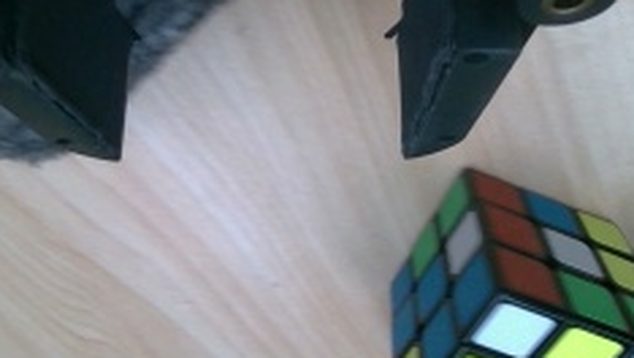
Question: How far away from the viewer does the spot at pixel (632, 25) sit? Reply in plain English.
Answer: The distance between the lens and the spot at pixel (632, 25) is 156mm.

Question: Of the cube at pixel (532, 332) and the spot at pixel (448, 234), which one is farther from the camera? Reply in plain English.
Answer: Of the spot at pixel (448, 234) and the cube at pixel (532, 332), the one sitting further away is the spot at pixel (448, 234).

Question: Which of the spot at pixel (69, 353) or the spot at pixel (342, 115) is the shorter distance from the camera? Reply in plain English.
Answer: Of the spot at pixel (69, 353) and the spot at pixel (342, 115), nearest the camera position is the spot at pixel (342, 115).

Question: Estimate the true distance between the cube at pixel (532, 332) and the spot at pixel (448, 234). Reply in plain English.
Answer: The actual distance between the cube at pixel (532, 332) and the spot at pixel (448, 234) is close to 41mm.

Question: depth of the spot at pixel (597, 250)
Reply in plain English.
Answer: Seen from the camera, the spot at pixel (597, 250) lies at a depth of 168mm.

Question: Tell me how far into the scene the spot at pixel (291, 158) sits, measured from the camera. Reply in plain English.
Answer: The image puts the spot at pixel (291, 158) at a depth of 186mm.

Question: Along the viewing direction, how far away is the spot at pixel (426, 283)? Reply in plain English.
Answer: The range from the camera to the spot at pixel (426, 283) is 177mm.

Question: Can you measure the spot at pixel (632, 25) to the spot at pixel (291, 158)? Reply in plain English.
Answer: The distance from the spot at pixel (632, 25) to the spot at pixel (291, 158) is 103mm.

